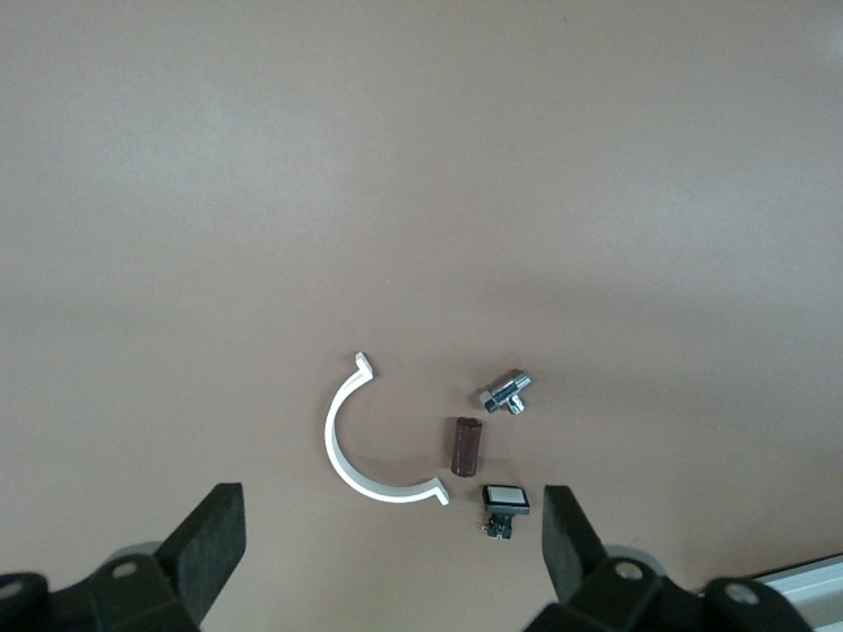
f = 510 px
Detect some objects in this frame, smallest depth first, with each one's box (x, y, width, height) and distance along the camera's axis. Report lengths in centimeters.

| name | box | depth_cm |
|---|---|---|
| silver metal fitting | [479, 370, 53, 45] | 56.3 |
| dark brown cylinder | [450, 417, 32, 61] | 57.4 |
| white curved plastic part | [324, 353, 125, 153] | 58.1 |

